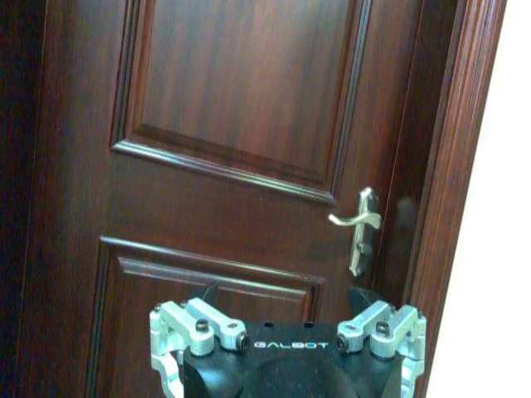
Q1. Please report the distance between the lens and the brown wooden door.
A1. 20.3 in

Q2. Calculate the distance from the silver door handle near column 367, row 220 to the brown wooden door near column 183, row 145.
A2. 14.9 in

